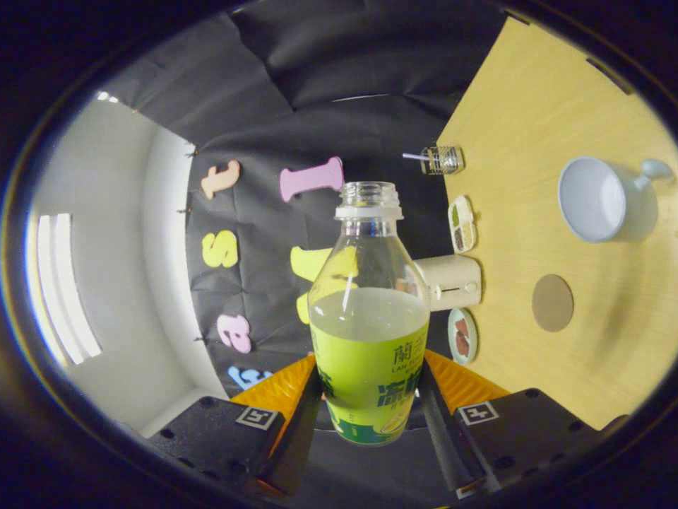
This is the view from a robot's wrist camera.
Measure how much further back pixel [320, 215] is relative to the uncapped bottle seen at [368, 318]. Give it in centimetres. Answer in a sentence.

The extra depth of pixel [320, 215] over the uncapped bottle seen at [368, 318] is 74.1 cm.

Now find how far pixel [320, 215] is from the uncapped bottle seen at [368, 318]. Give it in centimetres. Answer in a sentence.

Taking depth into account, the uncapped bottle seen at [368, 318] and pixel [320, 215] are 77.1 cm apart.

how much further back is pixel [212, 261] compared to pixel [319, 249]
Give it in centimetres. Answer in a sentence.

The offset in depth of pixel [212, 261] relative to pixel [319, 249] is 12.9 cm.

